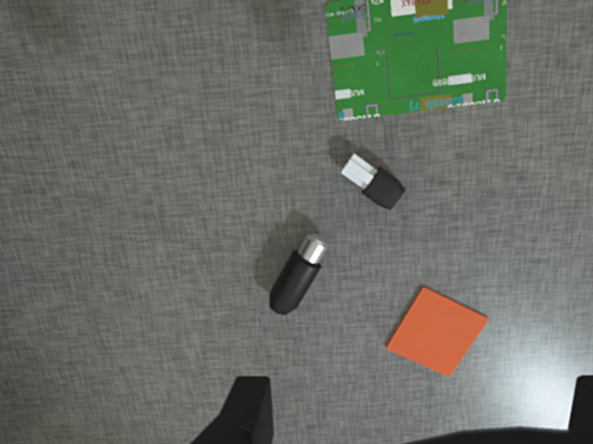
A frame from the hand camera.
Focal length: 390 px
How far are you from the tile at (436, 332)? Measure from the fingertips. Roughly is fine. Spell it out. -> Thirteen centimetres.
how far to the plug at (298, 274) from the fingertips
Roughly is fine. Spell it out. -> Eleven centimetres.
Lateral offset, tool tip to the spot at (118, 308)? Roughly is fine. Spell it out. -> Sixteen centimetres to the left.
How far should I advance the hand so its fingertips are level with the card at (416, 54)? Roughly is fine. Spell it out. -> Twelve centimetres.
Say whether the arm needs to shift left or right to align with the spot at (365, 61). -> Left.
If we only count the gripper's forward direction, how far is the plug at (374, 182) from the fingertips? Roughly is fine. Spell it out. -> Eleven centimetres.
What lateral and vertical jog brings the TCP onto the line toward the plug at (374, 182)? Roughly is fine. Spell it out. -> One centimetre to the left, five centimetres up.
